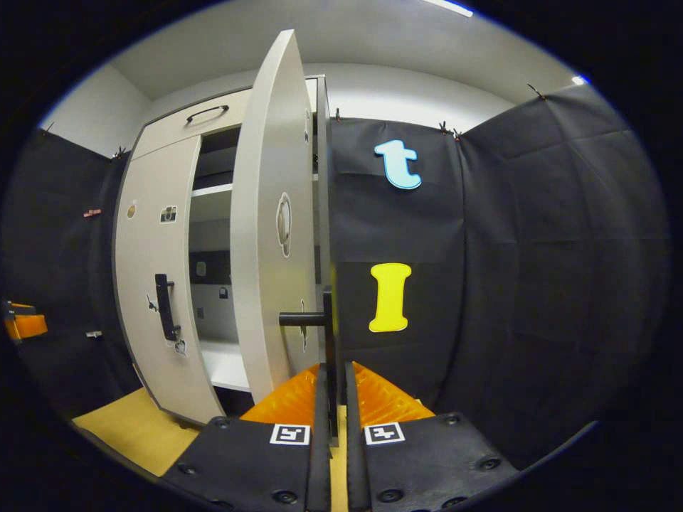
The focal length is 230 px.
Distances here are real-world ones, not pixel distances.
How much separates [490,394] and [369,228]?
984 mm

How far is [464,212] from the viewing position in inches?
37.57

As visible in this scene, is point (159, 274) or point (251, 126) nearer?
point (251, 126)

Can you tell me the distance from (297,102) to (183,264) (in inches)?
13.93

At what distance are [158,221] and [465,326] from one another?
3.841 ft

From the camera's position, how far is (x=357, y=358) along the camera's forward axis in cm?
87.7

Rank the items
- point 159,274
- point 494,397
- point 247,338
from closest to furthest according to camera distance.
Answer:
point 247,338, point 159,274, point 494,397

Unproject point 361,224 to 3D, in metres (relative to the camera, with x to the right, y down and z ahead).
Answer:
(0.077, -0.141, 0.883)

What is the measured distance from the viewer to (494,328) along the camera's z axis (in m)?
0.737

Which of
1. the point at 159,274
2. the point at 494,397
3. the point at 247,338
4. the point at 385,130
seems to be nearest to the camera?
the point at 247,338

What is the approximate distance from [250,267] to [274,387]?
7.8 centimetres

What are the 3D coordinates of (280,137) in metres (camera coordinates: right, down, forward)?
(-0.045, -0.102, 0.147)

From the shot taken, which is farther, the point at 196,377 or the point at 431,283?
the point at 431,283

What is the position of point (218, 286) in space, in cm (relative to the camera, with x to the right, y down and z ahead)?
(-40.9, 11.6, 67.7)

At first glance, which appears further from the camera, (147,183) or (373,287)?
(373,287)

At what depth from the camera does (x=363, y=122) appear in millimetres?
951

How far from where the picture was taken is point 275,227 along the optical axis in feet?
0.460

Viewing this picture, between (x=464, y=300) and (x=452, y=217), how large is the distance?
43.1cm

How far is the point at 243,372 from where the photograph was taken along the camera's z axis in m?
0.444

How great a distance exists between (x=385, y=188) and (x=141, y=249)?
0.876 meters

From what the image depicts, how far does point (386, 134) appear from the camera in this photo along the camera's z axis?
0.945 m

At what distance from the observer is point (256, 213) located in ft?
0.348

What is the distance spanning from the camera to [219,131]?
15.07 inches
